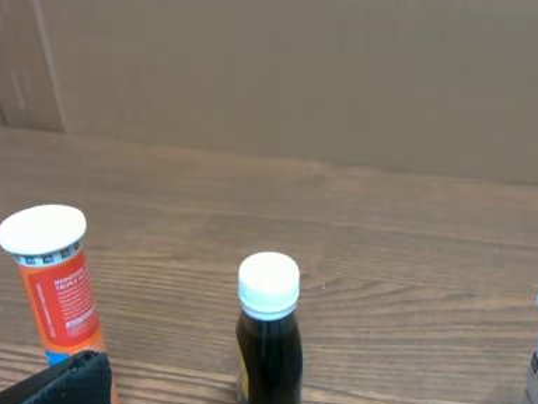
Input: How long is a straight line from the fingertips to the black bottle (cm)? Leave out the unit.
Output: 13.2
